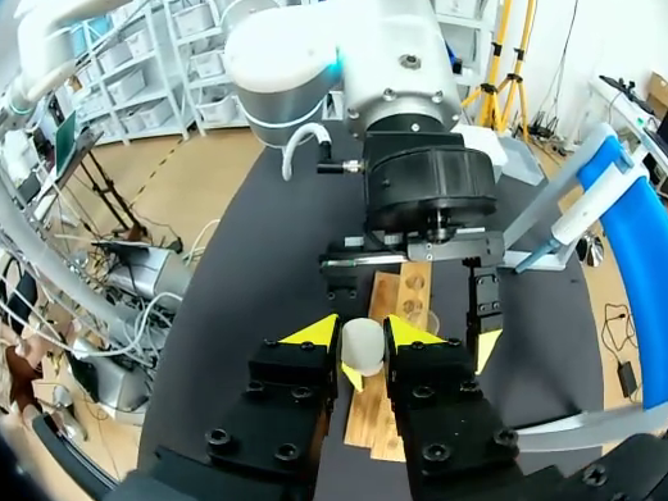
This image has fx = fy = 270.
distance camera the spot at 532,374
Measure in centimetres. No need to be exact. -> 27 cm
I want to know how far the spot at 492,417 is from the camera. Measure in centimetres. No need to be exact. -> 6 cm
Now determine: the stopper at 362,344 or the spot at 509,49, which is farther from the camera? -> the spot at 509,49
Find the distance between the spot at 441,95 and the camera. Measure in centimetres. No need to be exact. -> 15 cm
